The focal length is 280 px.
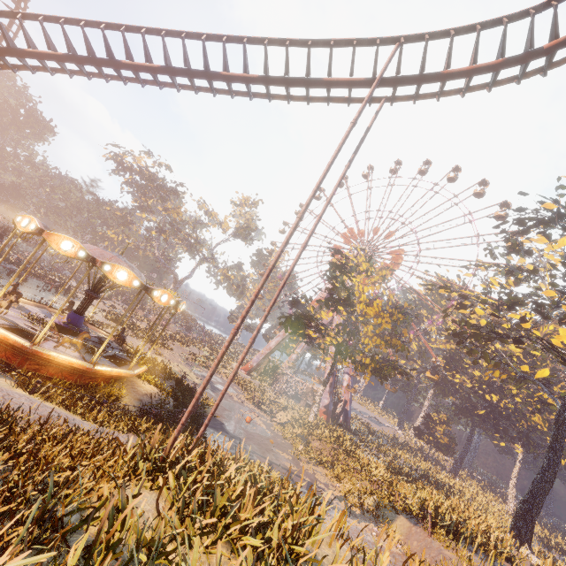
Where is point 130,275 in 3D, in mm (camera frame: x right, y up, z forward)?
(-5963, 294, 11062)

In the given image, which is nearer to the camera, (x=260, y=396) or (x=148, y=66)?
(x=148, y=66)

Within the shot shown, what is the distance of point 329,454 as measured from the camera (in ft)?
74.5

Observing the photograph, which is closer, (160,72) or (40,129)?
(160,72)

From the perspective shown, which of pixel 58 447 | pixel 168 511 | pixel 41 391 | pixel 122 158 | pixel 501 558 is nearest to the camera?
pixel 58 447

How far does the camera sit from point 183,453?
728 cm

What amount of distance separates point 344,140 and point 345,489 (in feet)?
65.0

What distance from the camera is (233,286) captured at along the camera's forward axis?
68.4 meters

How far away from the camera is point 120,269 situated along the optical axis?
10844mm

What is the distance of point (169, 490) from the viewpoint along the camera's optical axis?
22.2 ft

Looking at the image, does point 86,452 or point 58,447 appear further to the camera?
point 86,452

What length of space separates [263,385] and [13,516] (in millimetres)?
37778

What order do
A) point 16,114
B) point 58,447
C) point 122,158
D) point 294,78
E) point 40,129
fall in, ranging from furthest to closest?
point 40,129 > point 16,114 > point 122,158 > point 294,78 > point 58,447

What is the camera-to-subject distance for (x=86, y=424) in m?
8.02

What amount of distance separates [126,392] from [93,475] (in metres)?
7.28

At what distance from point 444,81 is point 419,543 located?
2022 cm

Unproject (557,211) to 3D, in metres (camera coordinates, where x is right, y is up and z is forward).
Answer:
(22.82, 5.92, 23.52)

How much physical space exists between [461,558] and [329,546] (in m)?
8.97

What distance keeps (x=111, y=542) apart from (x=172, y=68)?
1576 cm

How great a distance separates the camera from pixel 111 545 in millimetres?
3949

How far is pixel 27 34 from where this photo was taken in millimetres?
12531

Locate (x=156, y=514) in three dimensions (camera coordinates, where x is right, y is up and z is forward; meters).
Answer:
(-2.53, -4.62, 5.65)

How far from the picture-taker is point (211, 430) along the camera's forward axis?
16.3 m
